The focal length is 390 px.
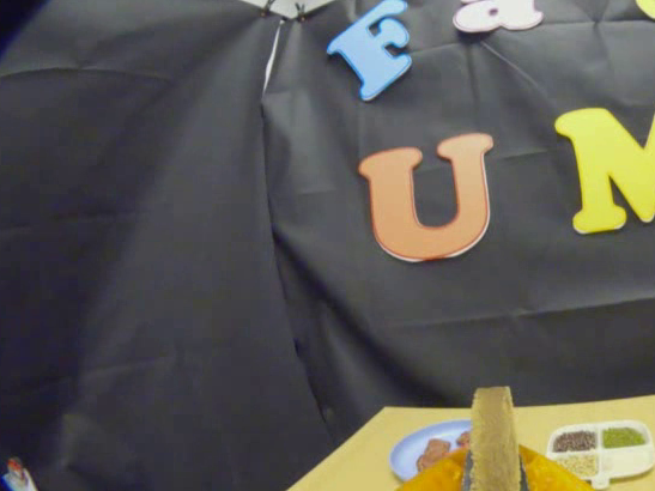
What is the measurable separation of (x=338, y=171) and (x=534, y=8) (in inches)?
27.39

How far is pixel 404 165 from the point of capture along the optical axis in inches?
34.92

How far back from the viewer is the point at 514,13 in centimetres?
74.0

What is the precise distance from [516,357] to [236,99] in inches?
39.93

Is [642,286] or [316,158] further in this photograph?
[316,158]

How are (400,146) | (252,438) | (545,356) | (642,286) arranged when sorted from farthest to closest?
1. (400,146)
2. (252,438)
3. (545,356)
4. (642,286)

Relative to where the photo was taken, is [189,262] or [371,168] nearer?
[189,262]

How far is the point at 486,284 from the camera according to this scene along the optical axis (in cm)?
78.1

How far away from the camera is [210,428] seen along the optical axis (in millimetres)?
730

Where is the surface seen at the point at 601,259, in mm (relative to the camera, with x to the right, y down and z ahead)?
(556, 26, 647)

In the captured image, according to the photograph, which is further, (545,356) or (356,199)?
(356,199)

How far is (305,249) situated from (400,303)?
27.1 centimetres

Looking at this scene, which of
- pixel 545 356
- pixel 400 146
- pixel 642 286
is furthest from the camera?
pixel 400 146

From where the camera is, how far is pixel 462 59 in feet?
2.681

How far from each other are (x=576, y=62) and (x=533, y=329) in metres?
0.733

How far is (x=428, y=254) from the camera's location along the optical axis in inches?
33.60

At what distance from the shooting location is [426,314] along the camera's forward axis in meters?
0.846

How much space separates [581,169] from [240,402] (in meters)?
0.962

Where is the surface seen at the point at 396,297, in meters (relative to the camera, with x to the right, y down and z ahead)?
(0.160, 0.138, 0.879)

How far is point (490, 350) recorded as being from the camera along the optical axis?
0.771 meters

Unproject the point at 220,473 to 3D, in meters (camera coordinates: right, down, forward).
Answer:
(-0.316, 0.533, 0.697)

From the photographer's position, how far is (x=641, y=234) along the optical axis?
59.9cm

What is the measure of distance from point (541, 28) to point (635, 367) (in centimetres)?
97.7
